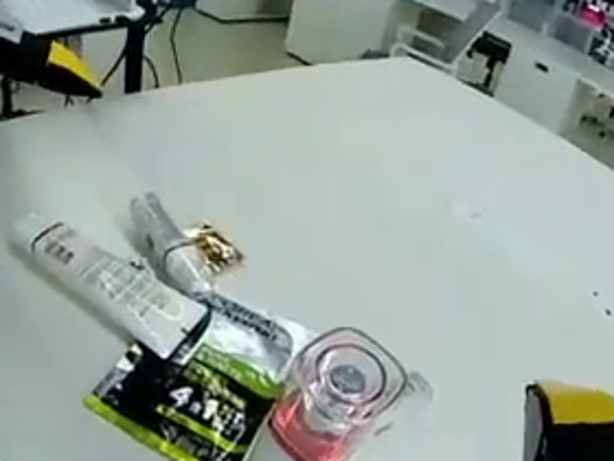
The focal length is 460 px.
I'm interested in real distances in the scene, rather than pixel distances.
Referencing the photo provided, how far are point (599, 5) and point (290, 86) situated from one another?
4485 mm

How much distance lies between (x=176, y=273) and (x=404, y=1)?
2.60 m

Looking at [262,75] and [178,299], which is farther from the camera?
[262,75]

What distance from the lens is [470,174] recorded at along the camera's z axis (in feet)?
2.27

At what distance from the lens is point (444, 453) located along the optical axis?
1.040ft

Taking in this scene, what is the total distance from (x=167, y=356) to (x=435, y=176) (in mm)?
471

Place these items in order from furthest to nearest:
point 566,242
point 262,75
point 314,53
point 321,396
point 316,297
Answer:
1. point 314,53
2. point 262,75
3. point 566,242
4. point 316,297
5. point 321,396

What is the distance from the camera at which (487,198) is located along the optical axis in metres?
0.64

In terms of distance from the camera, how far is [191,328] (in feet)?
1.16

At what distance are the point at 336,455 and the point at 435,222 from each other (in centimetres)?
42.6

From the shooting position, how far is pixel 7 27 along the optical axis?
0.22 m

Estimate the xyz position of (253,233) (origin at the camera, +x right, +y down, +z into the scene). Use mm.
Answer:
(-54, 4, 469)

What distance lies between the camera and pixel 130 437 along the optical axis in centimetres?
27.2

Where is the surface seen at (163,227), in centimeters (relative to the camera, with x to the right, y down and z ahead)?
(-12.7, -0.2, 39.8)

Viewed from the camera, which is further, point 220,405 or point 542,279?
point 542,279

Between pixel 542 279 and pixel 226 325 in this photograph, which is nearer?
pixel 226 325

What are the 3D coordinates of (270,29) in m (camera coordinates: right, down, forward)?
(-0.282, -1.670, 3.595)

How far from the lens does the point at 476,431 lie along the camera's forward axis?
1.106ft

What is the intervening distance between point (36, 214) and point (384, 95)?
0.68m

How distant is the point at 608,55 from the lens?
3.45 meters

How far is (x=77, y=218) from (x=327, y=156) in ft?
1.12

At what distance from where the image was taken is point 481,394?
37.0 cm

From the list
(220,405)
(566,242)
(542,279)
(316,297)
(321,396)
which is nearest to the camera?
(321,396)
